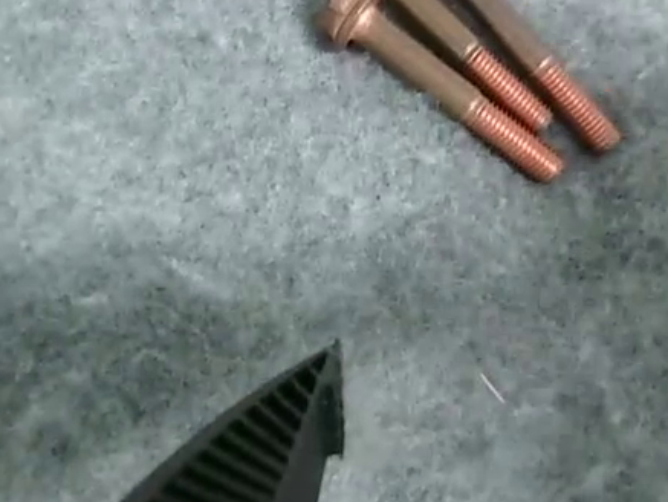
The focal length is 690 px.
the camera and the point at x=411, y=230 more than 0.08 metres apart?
yes
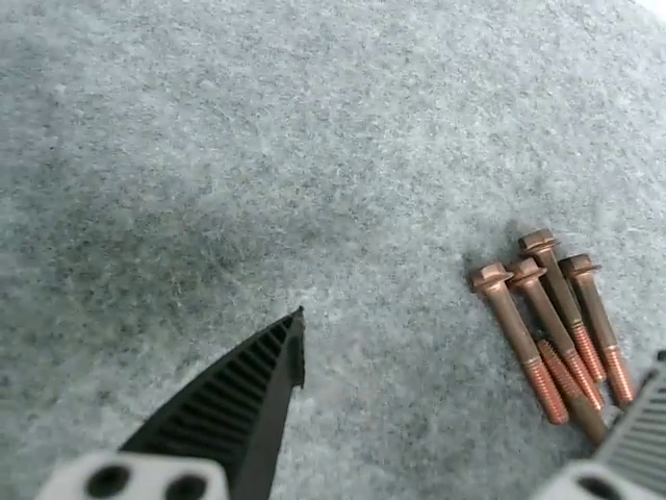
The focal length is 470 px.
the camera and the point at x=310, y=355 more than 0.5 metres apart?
no
